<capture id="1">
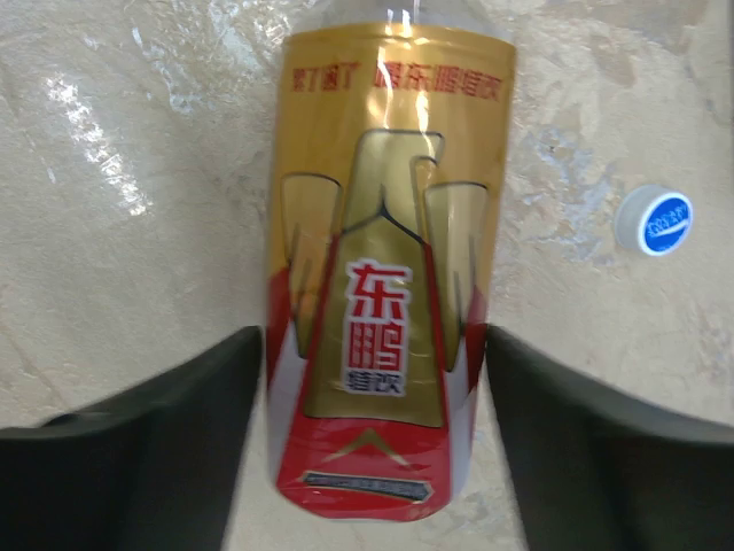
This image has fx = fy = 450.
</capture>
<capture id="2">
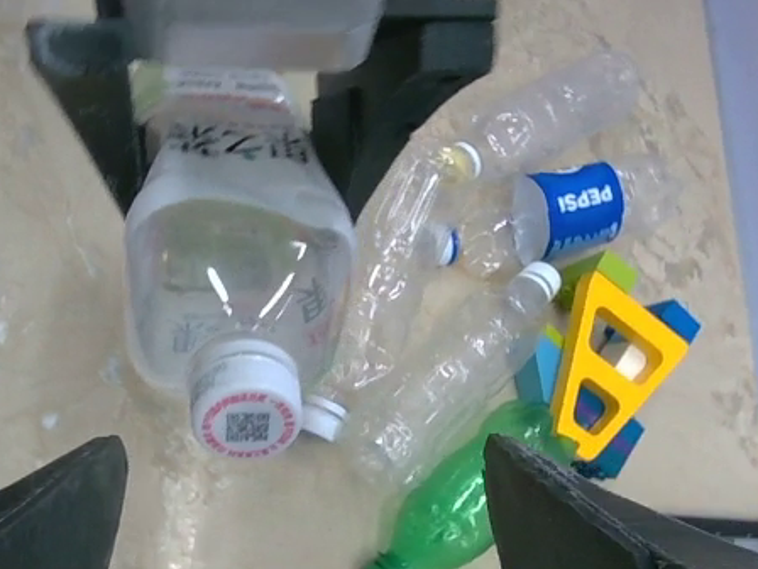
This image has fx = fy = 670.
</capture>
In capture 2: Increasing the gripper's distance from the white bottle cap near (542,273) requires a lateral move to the left.
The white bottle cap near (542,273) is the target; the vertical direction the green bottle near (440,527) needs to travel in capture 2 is up.
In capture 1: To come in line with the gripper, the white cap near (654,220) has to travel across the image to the left.
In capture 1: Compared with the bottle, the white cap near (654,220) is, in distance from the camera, farther.
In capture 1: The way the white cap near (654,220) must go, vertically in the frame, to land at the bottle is up.
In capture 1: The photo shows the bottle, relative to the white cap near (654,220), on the left.
